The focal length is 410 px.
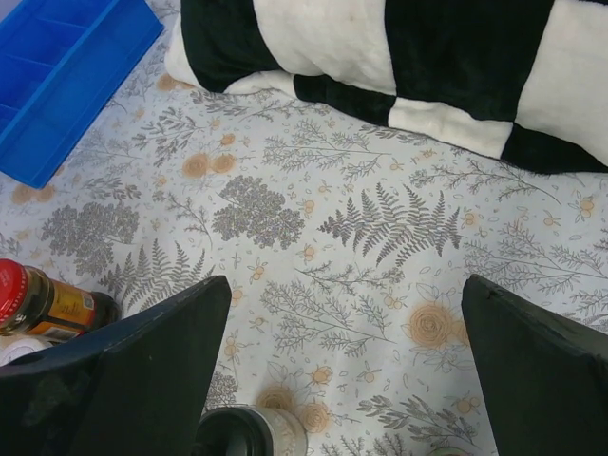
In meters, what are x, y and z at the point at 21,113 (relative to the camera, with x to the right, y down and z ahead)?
(-0.374, -0.152, 0.584)

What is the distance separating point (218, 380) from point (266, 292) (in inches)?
4.05

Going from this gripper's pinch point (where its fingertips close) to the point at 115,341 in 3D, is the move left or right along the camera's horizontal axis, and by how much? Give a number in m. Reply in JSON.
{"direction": "left", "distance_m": 0.054}

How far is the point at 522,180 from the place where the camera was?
0.42m

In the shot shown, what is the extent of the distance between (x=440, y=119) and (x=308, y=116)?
174mm

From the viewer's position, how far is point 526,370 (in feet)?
0.29

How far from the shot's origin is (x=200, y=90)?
24.80 inches

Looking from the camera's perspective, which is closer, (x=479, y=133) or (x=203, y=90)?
(x=479, y=133)

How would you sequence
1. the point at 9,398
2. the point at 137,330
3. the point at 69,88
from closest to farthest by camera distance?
1. the point at 9,398
2. the point at 137,330
3. the point at 69,88

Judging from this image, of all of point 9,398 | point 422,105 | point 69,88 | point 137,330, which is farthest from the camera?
point 69,88

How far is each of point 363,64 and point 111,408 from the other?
0.44 metres

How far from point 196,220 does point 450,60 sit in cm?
34.8

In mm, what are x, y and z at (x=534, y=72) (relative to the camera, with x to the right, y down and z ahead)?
(207, -140, 349)

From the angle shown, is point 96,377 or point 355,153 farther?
point 355,153

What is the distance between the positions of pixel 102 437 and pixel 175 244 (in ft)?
1.51

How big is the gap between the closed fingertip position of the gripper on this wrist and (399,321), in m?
0.28

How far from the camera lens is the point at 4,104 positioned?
728mm

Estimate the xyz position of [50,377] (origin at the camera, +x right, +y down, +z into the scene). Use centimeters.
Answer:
(-3.9, 2.3, 6.7)

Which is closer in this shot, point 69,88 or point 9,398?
point 9,398

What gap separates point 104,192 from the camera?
59.9 cm

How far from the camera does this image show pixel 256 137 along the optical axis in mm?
559

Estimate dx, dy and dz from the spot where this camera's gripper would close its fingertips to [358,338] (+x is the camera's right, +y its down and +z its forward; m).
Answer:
(0.041, 0.091, 0.259)

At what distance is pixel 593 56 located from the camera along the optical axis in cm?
31.3

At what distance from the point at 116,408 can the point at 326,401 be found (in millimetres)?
342

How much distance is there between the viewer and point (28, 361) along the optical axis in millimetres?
83

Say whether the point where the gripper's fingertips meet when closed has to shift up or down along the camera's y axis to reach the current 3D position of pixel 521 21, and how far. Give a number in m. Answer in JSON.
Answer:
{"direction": "up", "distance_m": 0.197}

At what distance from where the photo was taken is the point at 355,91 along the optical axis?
1.689ft
